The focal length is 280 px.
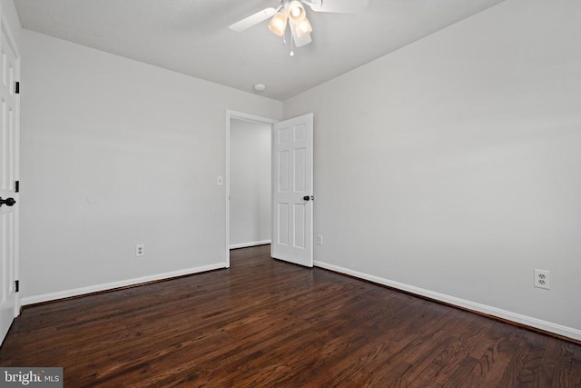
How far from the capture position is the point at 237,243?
5016 mm

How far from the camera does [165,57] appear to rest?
2957mm

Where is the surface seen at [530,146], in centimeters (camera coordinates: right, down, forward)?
(177, -35, 203)

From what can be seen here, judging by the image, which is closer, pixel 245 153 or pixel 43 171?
pixel 43 171

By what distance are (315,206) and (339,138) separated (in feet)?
3.18

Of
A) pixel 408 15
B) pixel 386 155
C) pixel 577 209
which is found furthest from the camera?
pixel 386 155

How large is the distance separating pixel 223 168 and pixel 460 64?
9.24 ft

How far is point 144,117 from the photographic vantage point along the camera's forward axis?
10.0ft

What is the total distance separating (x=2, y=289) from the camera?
5.90ft

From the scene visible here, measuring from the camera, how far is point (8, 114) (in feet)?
6.57

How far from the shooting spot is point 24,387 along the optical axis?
1.39m

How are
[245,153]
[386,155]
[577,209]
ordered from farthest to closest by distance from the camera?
[245,153]
[386,155]
[577,209]

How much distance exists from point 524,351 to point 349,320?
3.59 feet

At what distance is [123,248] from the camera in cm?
291

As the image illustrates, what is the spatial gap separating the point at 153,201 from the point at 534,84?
3616mm

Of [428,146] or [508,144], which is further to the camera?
[428,146]

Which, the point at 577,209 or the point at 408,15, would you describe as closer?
the point at 577,209

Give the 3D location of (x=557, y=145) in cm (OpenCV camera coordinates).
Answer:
(186, -33, 192)

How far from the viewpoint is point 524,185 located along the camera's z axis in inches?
80.8

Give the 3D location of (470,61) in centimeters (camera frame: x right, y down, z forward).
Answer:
(152, -112, 232)

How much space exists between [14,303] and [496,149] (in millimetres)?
3939

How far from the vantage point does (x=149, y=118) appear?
10.1 feet

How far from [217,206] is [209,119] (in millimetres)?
1134
